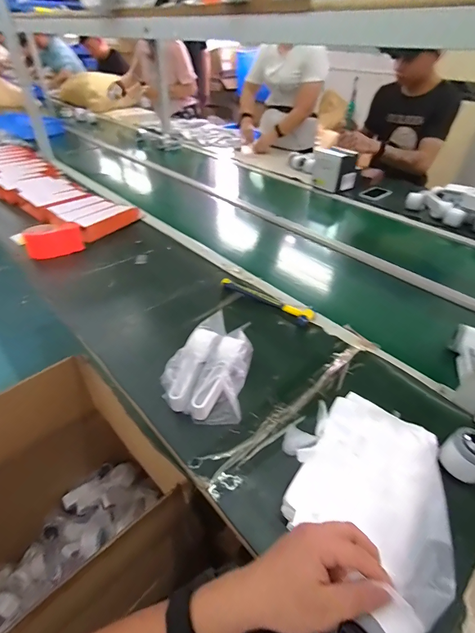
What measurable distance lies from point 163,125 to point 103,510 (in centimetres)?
204.9

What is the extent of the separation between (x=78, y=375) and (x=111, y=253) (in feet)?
1.225

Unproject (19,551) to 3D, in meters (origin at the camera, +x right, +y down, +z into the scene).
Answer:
(-0.614, 0.665, 0.952)

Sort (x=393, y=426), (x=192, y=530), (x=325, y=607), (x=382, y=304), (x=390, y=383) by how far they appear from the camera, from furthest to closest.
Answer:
(x=382, y=304) → (x=192, y=530) → (x=390, y=383) → (x=393, y=426) → (x=325, y=607)

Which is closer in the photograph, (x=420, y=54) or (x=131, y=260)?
(x=131, y=260)

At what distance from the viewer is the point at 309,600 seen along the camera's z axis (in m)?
0.275

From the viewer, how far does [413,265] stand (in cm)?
197.0

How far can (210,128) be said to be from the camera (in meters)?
2.006

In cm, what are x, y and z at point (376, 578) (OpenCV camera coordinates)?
(11.7, 22.2, 28.5)

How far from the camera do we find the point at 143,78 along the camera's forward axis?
2.359m

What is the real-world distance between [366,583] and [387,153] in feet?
5.251

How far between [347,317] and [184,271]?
5.112 feet

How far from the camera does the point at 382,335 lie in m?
1.884

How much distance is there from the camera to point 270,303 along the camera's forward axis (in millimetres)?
787

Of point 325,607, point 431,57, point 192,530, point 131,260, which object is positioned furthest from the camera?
point 431,57

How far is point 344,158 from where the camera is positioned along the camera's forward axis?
1283 mm

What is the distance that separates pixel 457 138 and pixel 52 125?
99.27 inches

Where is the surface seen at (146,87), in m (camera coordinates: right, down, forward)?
(-0.639, -1.609, 2.371)

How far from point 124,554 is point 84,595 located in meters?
0.071

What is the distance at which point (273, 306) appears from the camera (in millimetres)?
780

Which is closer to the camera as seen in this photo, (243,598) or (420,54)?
(243,598)

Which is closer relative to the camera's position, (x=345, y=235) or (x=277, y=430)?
(x=277, y=430)

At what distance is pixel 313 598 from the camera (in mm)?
274
